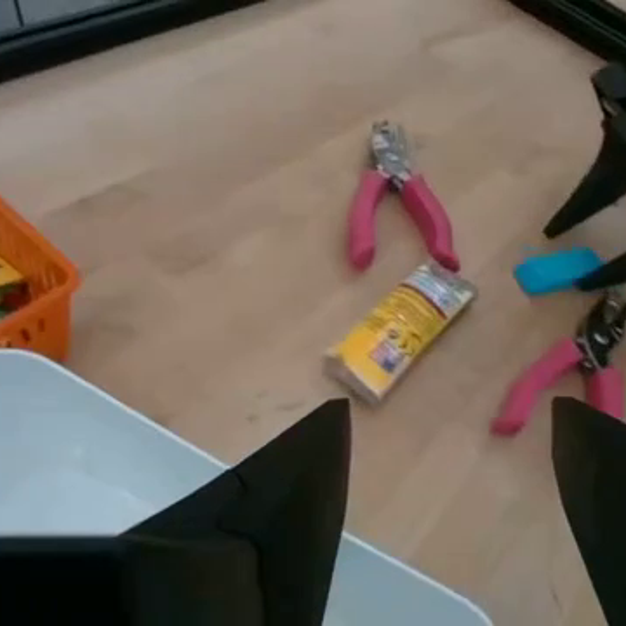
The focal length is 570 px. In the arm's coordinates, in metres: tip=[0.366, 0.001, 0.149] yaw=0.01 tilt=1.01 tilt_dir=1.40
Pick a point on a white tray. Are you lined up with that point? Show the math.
White tray: pixel (9, 452)
Where the gripper would land if it went straight down: (319, 584)
Error right in the picture ≈ -0.128 m
Error up in the picture ≈ 0.039 m
Picture right, in the arm's axes = (cos(yaw), sin(yaw)) = (cos(0.01), sin(0.01)) = (1.000, 0.010)
Picture up, in the arm's axes = (-sin(yaw), cos(yaw)) = (-0.010, 1.000)
Move = error right × picture right + error up × picture up = -0.128 × (1.000, 0.010) + 0.039 × (-0.010, 1.000) = (-0.128, 0.038) m
Target = tip + move = (0.366, 0.001) + (-0.128, 0.038) = (0.238, 0.039) m
Distance to move = √((-0.128)² + 0.038²) = 0.134 m
Lined up (within 0.02 m)? 0.134 ≥ 0.02, so no
